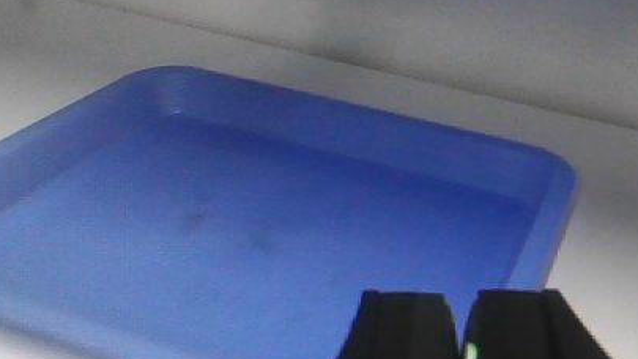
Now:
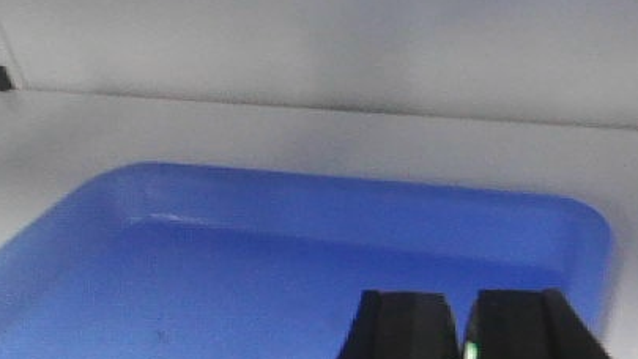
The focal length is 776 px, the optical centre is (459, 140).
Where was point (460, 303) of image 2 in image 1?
[450, 210]
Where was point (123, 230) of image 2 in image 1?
[160, 118]
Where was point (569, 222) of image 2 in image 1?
[543, 163]
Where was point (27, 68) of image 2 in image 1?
out of view
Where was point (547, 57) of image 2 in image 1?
[531, 46]
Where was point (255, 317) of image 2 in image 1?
[283, 195]
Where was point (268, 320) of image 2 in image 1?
[294, 199]
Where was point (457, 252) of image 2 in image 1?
[448, 176]
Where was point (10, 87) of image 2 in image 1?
out of view
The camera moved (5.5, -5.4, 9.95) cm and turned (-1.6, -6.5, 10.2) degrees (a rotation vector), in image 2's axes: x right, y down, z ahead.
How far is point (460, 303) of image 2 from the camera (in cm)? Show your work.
Match in image 1: (450, 210)
Lens distortion: small
Without the rotation = (450, 210) rotated by (1.6, 6.5, -10.2) degrees = (548, 181)
Disparity in y = 181 - 303 = -122 px
Pixels from centre = 181 - 140 = 41 px
Depth = (focal length * move down - pixels from centre * move ahead) / disparity = (776 * (-5.4) - 41 * 9.95) / (-122) = (-4190.4 - 407.95) / (-122) = -4598.35 / (-122) = 37.7 cm
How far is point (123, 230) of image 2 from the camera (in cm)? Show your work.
Match in image 1: (160, 118)
Lens distortion: small
Without the rotation = (160, 118) rotated by (1.6, 6.5, -10.2) degrees = (256, 141)
Disparity in x = 256 - 123 = 133 px
Pixels from centre = 256 - 459 = -203 px
Depth = (focal length * move right - pixels from centre * move ahead) / disparity = (776 * 5.5 - (-203) * 9.95) / 133 = (4268 - (-2019.85)) / 133 = 6287.85 / 133 = 47.3 cm
